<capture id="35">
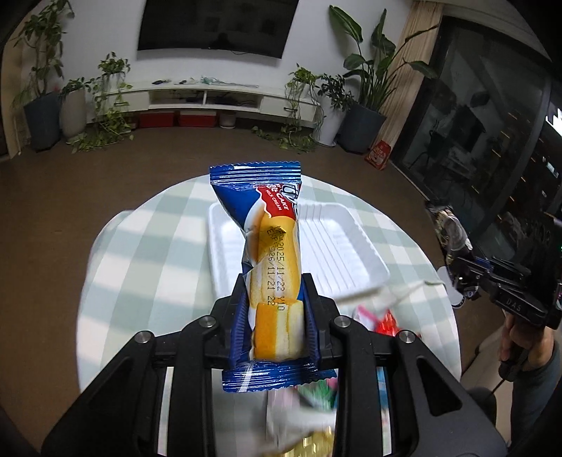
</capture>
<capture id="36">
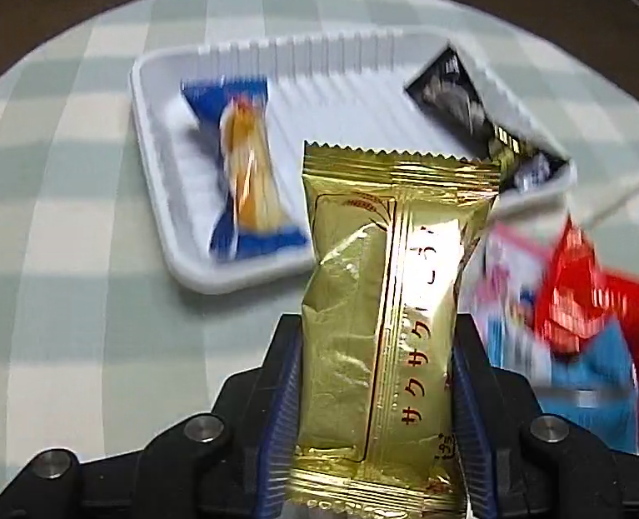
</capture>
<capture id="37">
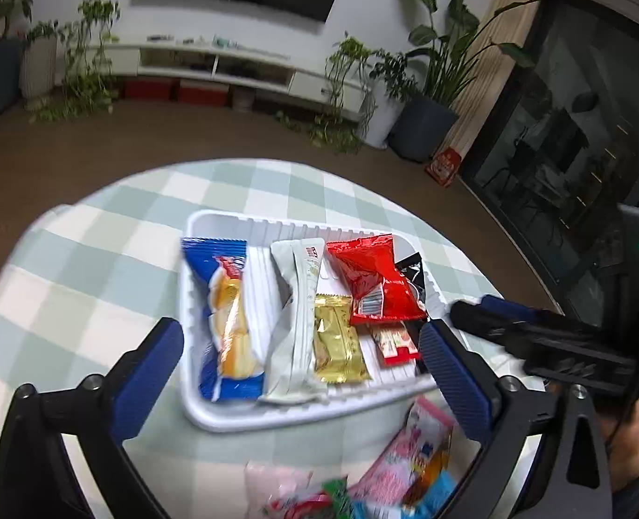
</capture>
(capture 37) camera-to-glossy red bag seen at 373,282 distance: 26.1 centimeters
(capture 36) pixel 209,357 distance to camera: 25.1 centimeters
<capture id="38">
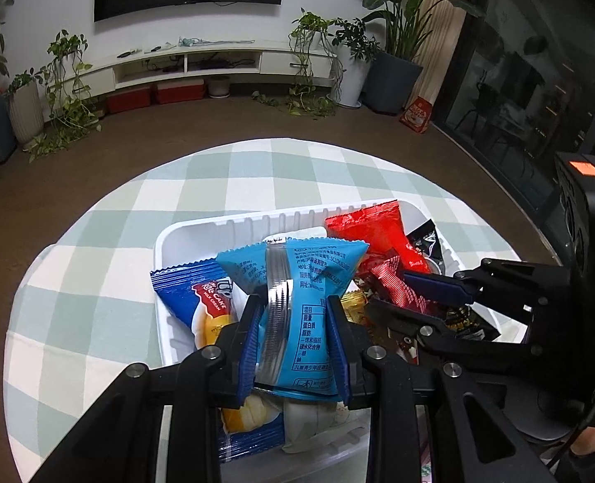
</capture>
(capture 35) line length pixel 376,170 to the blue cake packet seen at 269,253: 252.7 centimeters
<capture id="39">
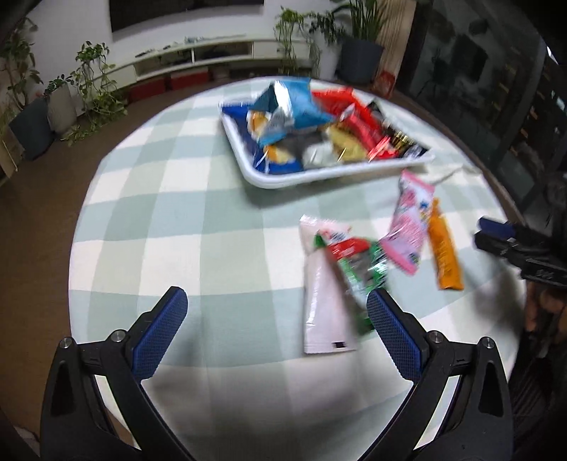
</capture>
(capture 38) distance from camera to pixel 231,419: 11.4 centimeters
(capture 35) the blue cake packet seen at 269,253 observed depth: 10.2 centimeters
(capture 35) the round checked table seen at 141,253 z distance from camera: 29.6 centimeters
